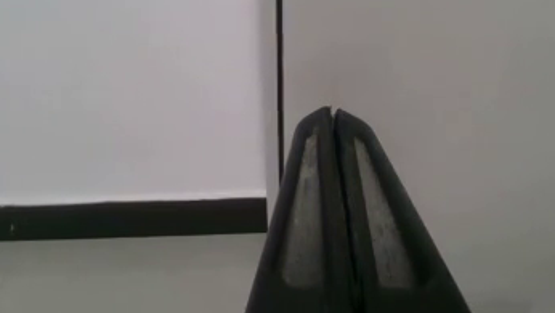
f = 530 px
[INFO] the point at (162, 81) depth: 62.6cm.
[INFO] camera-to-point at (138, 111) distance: 65.4cm.
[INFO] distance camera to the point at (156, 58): 60.6cm.
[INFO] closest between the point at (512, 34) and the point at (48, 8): The point at (512, 34).
